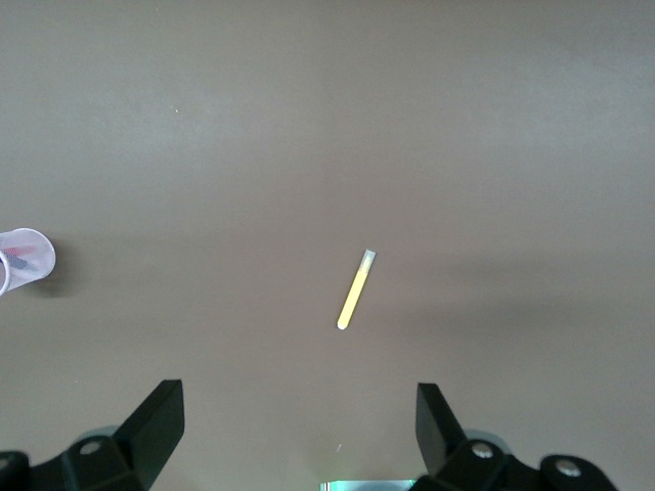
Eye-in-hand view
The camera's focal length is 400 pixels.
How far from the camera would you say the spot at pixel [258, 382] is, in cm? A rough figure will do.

Somewhere near 65 centimeters.

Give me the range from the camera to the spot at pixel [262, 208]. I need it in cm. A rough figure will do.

It's 59 centimeters away.

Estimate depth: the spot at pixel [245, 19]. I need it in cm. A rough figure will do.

55 centimeters, roughly.

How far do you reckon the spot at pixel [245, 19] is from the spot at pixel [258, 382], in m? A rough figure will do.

I get 0.55 meters.

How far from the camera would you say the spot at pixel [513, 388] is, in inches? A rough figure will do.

26 inches from the camera.

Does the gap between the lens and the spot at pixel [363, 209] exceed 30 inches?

No.

